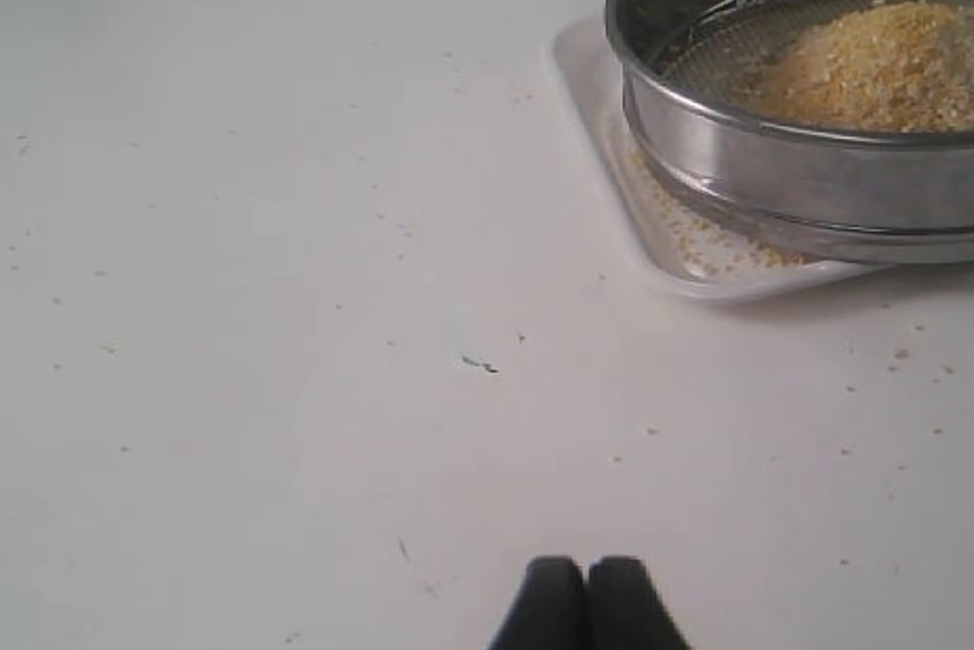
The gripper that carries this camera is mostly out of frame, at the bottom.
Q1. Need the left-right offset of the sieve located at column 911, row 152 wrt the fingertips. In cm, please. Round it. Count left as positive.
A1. -9

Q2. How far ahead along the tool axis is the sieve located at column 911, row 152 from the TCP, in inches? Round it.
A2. 7

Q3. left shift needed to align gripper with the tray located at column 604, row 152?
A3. No

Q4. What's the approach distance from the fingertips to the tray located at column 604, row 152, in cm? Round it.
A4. 30

